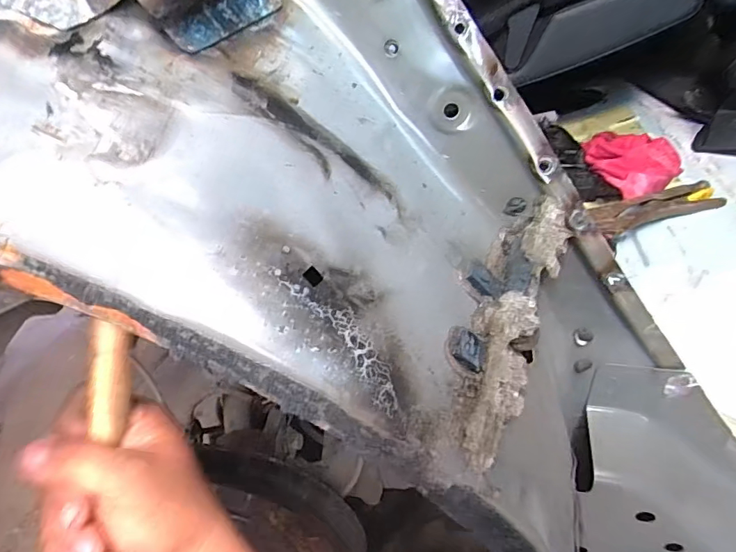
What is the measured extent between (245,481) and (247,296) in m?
0.438

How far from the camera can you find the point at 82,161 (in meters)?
0.237

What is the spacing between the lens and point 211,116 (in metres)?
0.262

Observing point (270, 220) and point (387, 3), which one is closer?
point (270, 220)

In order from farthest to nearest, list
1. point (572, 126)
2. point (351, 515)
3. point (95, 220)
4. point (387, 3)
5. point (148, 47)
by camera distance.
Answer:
1. point (572, 126)
2. point (351, 515)
3. point (387, 3)
4. point (148, 47)
5. point (95, 220)

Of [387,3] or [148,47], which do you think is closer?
[148,47]

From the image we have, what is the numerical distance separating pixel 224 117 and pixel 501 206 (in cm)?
20.0

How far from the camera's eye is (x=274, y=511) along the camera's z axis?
591 millimetres

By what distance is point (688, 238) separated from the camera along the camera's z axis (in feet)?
1.872

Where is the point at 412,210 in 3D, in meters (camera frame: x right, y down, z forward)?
(0.029, -0.042, 0.310)

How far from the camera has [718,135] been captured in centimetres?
67.6

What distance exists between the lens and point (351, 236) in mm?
269

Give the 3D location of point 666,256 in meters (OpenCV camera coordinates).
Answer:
(0.353, -0.023, 0.573)

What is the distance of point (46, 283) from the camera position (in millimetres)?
234

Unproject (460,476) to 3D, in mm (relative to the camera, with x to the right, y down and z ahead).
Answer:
(48, 104, 250)

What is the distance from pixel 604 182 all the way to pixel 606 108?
0.410 meters

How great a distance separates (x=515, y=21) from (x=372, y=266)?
0.729 m

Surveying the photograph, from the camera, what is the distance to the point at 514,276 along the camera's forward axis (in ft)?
1.046

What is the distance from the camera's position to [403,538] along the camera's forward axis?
88.4cm

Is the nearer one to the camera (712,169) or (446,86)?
(446,86)

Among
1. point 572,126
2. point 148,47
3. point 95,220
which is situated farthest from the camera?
point 572,126

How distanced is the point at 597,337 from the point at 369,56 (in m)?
0.274

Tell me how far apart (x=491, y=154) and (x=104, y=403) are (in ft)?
0.967
